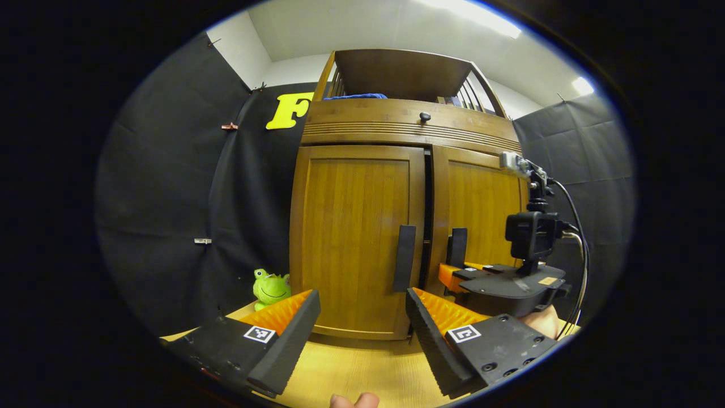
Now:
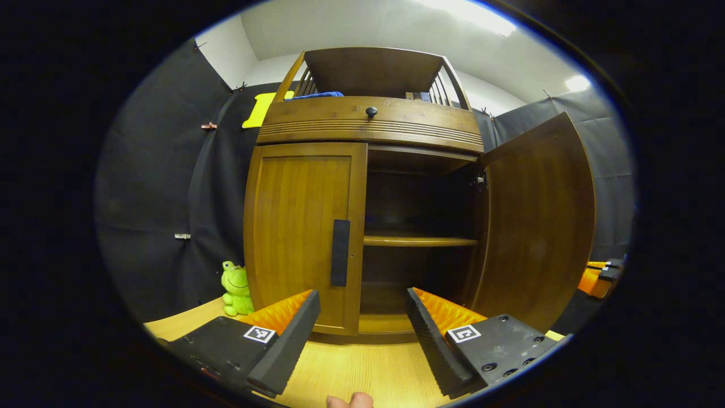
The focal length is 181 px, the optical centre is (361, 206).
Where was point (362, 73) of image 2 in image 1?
[393, 76]
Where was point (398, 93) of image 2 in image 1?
[429, 97]
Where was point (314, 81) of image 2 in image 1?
[343, 83]
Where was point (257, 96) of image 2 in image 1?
[280, 97]
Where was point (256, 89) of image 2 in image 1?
[276, 90]
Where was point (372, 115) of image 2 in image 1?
[425, 120]
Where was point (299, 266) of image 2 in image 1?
[354, 274]
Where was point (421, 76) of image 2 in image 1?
[450, 81]
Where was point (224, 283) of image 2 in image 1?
[257, 292]
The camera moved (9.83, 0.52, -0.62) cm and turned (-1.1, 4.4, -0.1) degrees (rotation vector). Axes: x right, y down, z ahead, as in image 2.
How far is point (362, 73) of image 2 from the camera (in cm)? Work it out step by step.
In image 1: (393, 76)
Lens distortion: too large to triangulate
Depth by eye ≈ 64.6 cm
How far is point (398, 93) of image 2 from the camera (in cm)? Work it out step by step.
In image 1: (429, 97)
Lens distortion: too large to triangulate
Depth by eye ≈ 77.3 cm
